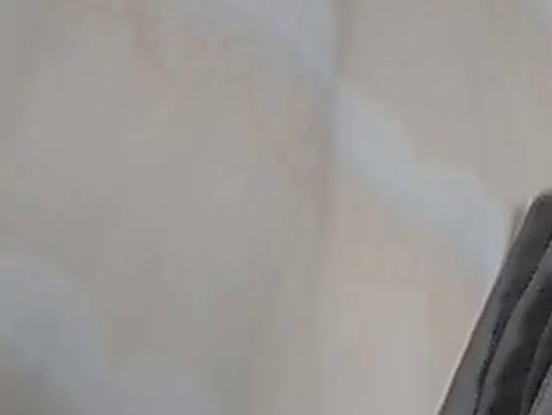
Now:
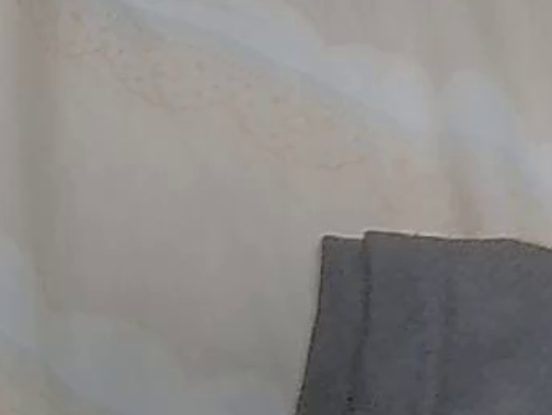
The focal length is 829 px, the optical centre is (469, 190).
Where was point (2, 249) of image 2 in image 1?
[301, 17]
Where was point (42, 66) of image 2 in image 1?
out of view
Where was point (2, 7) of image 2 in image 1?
out of view
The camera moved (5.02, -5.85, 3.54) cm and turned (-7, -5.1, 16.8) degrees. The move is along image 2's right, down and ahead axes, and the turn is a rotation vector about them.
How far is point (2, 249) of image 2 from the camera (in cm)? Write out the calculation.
Match in image 1: (301, 17)
Lens distortion: too large to triangulate
Estimated depth ≈ 13.6 cm
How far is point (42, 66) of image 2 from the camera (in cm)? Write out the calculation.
Match in image 1: out of view, so can't triangulate
Estimated depth ≈ 15.4 cm
